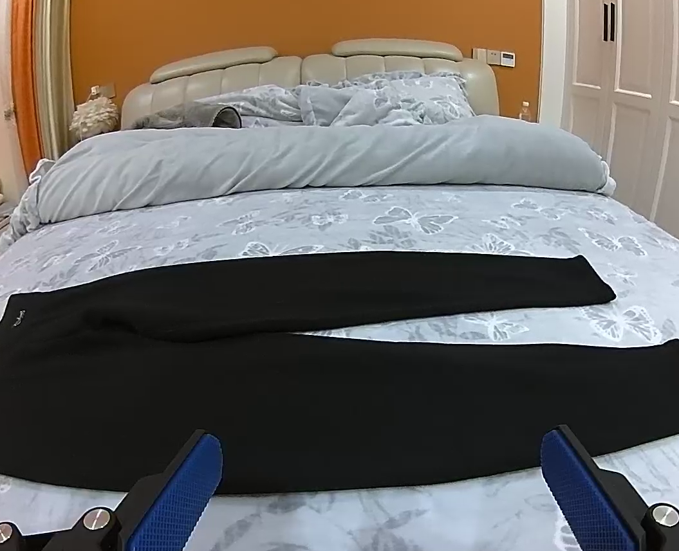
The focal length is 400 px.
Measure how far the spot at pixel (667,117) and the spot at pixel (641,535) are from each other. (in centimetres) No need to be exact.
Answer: 185 cm.
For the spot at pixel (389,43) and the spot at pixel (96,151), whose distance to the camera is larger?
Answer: The spot at pixel (389,43).
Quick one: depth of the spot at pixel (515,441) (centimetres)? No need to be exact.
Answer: 26 cm.
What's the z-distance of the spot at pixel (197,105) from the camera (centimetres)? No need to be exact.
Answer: 131 cm.
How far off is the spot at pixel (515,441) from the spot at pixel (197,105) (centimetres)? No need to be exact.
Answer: 145 cm.
